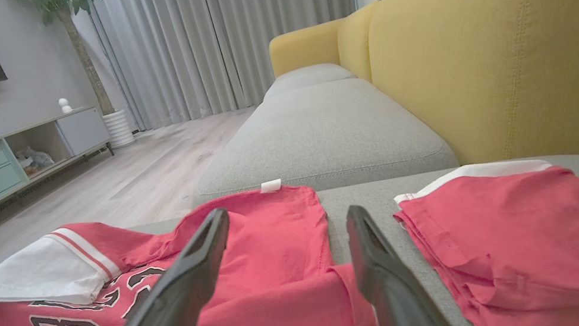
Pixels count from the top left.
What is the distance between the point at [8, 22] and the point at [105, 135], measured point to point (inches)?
Approximately 44.9 in.

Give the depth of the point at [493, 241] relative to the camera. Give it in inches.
Approximately 7.7 in.

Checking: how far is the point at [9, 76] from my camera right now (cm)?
Approximately 230.1 cm.

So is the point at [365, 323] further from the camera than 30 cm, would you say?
No.

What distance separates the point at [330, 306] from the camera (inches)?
Approximately 6.5 in.

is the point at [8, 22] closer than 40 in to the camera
No.

